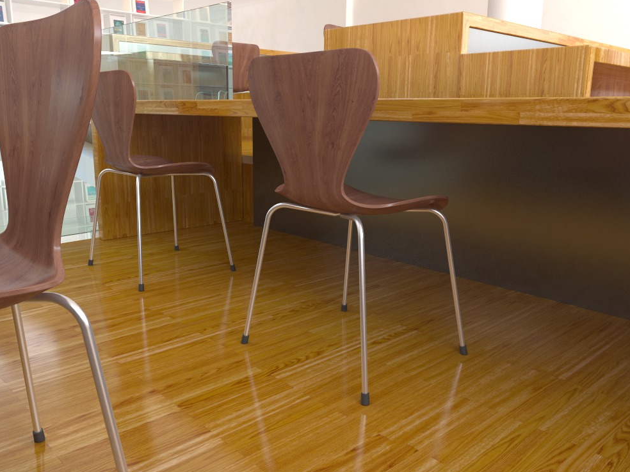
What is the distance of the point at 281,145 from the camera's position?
1.26 meters

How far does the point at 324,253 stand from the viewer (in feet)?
7.70

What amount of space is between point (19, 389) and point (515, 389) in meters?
1.05

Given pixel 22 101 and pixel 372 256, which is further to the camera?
pixel 372 256

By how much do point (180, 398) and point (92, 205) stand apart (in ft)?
5.27

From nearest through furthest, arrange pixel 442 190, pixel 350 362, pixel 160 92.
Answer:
pixel 350 362 → pixel 442 190 → pixel 160 92

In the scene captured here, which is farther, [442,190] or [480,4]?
[480,4]

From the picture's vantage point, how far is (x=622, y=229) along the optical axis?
1.61 metres

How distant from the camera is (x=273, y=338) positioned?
1.47m

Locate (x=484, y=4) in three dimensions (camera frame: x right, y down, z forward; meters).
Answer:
(1.98, -2.70, 6.60)

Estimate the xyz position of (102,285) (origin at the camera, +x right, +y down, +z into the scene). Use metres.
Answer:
(-0.71, 0.16, 1.89)

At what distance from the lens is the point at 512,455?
98 centimetres

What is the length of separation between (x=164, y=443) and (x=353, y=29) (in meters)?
2.06

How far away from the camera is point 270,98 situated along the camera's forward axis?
4.06ft

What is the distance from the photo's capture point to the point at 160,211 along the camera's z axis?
106 inches

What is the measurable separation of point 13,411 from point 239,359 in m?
0.47

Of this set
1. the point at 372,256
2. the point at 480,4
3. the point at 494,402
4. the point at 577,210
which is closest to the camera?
the point at 494,402

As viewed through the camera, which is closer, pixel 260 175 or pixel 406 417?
pixel 406 417

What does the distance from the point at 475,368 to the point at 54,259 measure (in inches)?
38.3

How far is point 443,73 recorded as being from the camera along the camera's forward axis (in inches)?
88.3

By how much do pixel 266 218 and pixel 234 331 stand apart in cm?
35

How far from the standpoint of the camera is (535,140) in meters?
1.76

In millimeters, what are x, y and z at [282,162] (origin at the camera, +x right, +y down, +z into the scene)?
(-73, -166, 1276)
